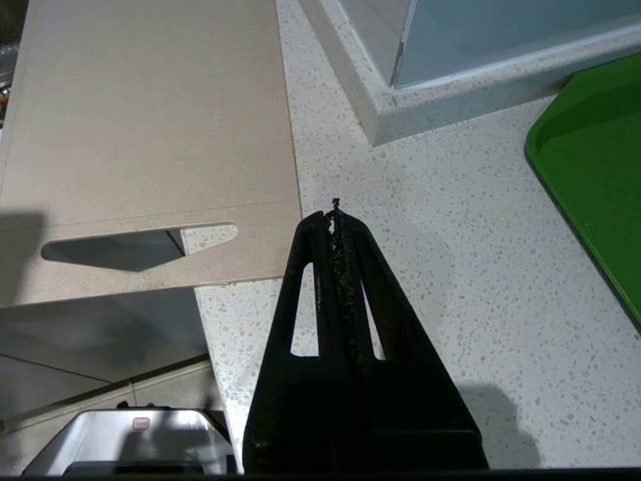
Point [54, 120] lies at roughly 0.37 m from the camera.
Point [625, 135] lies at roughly 0.40 m from the camera.
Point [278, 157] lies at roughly 0.37 m from the camera.
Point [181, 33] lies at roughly 0.42 m from the camera.
